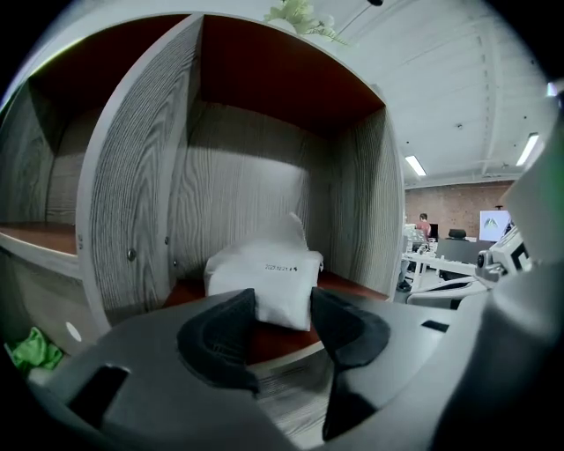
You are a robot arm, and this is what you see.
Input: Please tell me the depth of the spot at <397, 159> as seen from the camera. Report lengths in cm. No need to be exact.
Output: It's about 13 cm away.
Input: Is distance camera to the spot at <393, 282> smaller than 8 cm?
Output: No.
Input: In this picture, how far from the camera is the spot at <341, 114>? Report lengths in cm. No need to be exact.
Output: Estimated at 16 cm.
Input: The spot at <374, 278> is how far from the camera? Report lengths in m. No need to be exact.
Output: It's about 0.15 m away.
